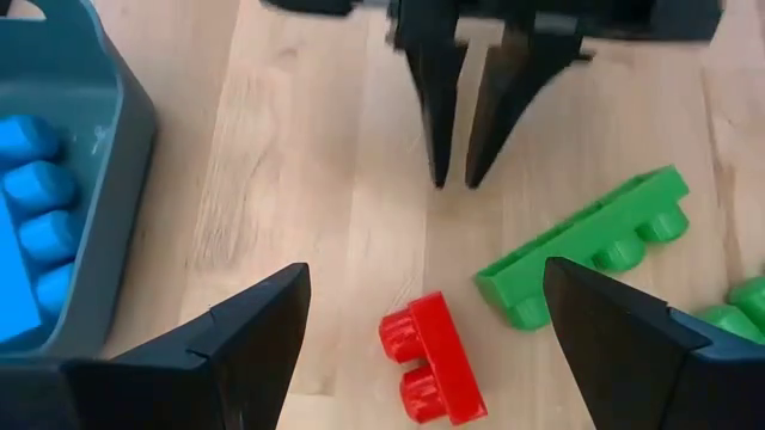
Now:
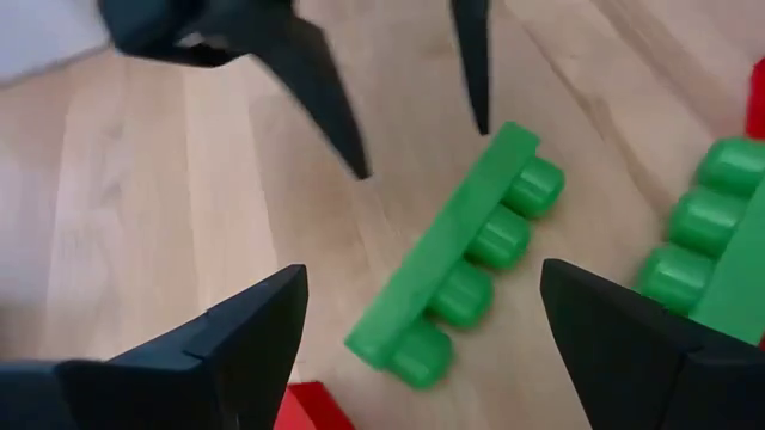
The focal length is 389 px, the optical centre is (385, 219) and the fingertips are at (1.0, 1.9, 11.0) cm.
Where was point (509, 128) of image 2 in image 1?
[669, 172]
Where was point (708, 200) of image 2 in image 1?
out of view
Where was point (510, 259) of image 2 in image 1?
[619, 271]
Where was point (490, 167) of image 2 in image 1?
[638, 199]
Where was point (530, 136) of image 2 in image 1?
[682, 185]
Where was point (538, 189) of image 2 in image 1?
[663, 230]
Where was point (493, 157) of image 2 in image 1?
[644, 191]
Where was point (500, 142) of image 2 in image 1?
[656, 181]
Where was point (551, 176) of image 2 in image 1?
[678, 225]
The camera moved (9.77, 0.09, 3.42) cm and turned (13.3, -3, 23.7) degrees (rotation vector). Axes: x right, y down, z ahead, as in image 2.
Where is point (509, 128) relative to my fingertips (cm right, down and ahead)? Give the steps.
Match in image 1: (669, 172)
Lens distortion: small
With the camera's turn undone = (669, 172) rotated by (-13.3, 3, -23.7) degrees = (665, 145)
Disparity in x = 665 - 509 = 156 px
Pixels from centre = 665 - 385 = 280 px
Depth = (focal length * move right - pixels from centre * move ahead) / disparity = (389 * 9.77 - 280 * 3.42) / 156 = (3800.53 - 957.6) / 156 = 2842.93 / 156 = 18.2 cm
Right of the camera = (x - centre x) * depth / focal length = (509 - 385) * 18.2 / 389 = 5.8 cm
Down from the camera = (y - centre y) * depth / focal length = (128 - 219) * 18.2 / 389 = -4.3 cm
Offset = (right, down, depth) - fingertips = (5.8, -4.3, 18.2) - (1.0, 1.9, 11.0) = (4.8, -6.2, 7.2) cm
Between the fingers? no
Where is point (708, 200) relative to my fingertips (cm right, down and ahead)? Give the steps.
Match in image 1: out of view, so can't triangulate
Depth: about 15.3 cm
Right of the camera: about 12.9 cm
Down from the camera: about -0.8 cm
Offset = (right, down, depth) - fingertips = (12.9, -0.8, 15.3) - (1.0, 1.9, 11.0) = (11.9, -2.7, 4.3) cm
Between the fingers? no
